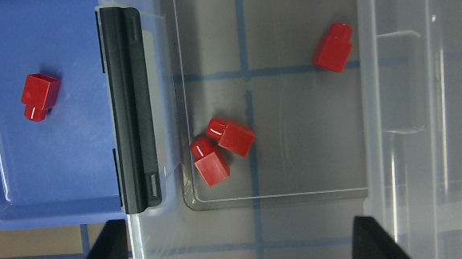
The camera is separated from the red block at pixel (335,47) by 42.9 cm.
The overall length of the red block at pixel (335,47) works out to 5.8 cm.
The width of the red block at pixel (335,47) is 3.5 cm.
